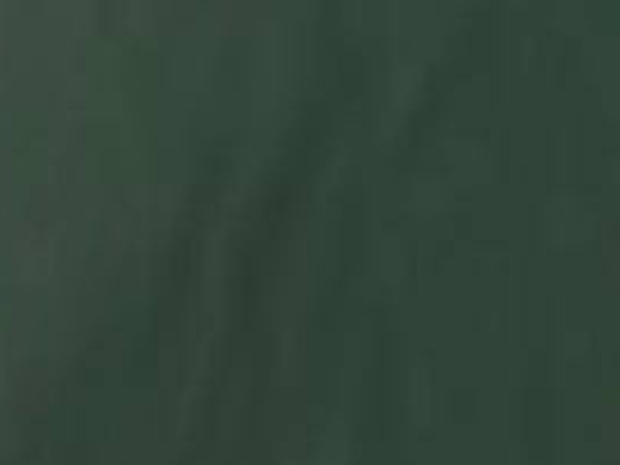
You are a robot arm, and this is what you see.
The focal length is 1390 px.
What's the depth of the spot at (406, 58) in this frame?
379mm
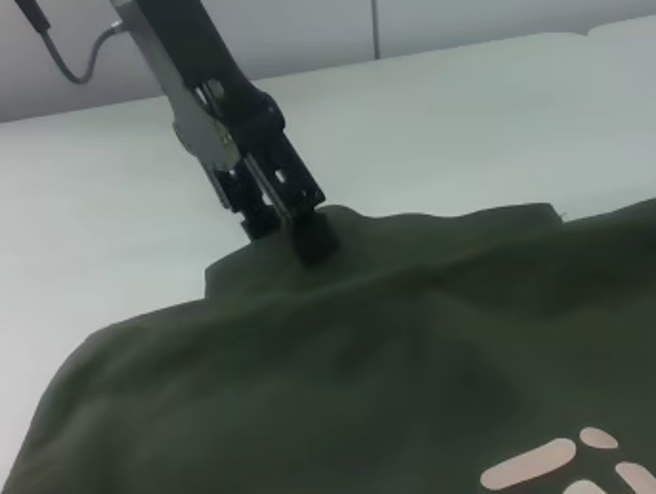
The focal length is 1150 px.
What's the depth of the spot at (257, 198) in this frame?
570mm
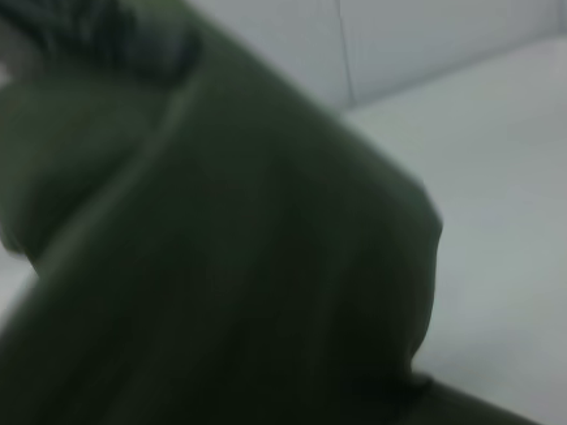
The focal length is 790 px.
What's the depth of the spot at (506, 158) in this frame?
680mm
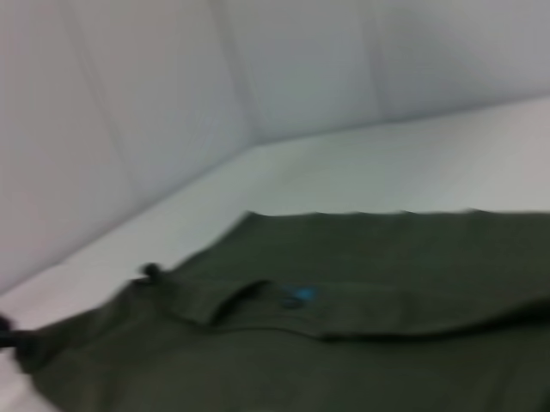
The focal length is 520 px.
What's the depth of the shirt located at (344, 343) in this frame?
427mm
